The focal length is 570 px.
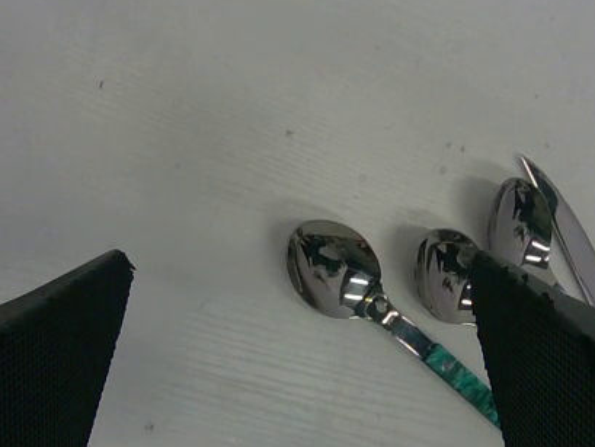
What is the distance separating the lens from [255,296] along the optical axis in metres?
0.281

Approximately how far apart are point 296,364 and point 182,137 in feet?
0.408

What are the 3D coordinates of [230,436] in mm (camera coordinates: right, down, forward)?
(-32, 103, 282)

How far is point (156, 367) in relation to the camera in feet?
0.894

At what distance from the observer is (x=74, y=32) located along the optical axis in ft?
0.843

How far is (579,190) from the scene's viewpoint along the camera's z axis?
31.7 centimetres

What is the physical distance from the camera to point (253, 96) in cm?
27.6

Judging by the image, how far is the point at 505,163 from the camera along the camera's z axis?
1.005 feet

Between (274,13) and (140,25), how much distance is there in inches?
2.52

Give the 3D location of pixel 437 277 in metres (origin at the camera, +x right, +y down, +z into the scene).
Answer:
(0.068, 0.026, 0.276)

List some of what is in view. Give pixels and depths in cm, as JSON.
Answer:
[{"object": "teal-handled spoon", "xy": [333, 265], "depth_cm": 25.8}]

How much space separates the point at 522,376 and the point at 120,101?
217mm

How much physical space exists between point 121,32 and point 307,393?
196 millimetres

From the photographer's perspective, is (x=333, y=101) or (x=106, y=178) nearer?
(x=106, y=178)

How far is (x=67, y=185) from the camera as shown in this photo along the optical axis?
26.0 cm

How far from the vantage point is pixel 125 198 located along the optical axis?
266 millimetres

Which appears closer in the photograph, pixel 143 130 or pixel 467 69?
pixel 143 130

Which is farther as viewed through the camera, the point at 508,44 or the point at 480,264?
the point at 508,44
